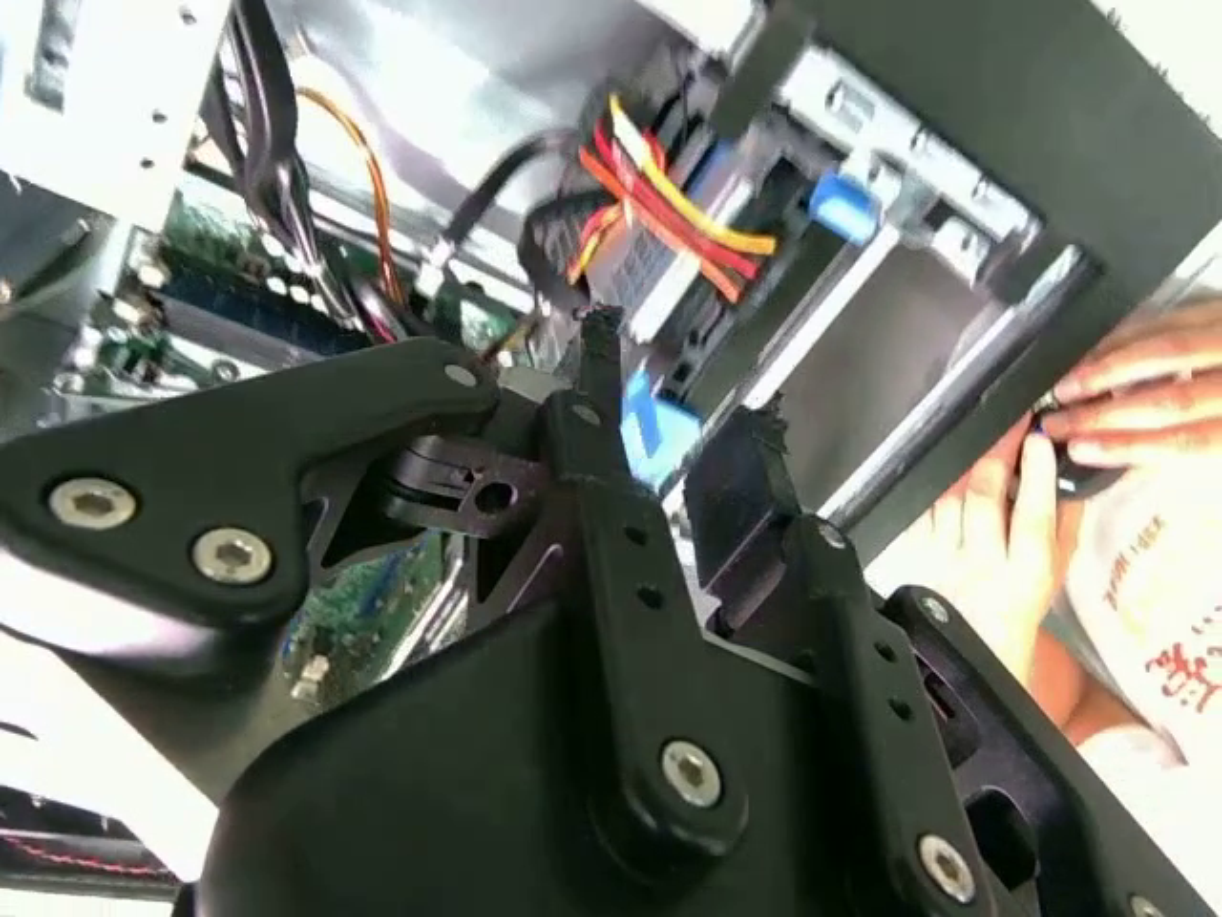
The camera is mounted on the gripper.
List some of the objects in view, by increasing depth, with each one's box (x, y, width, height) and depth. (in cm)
- black cable: [517, 189, 94, 128], 18.4 cm
- orange wire: [579, 147, 162, 157], 19.3 cm
- black cable: [229, 0, 136, 325], 22.4 cm
- orange wire: [567, 204, 57, 81], 26.5 cm
- black cable: [433, 128, 146, 139], 27.1 cm
- orange wire: [296, 88, 111, 218], 28.7 cm
- green circuit board: [160, 187, 359, 165], 30.1 cm
- green circuit board: [283, 533, 164, 176], 43.6 cm

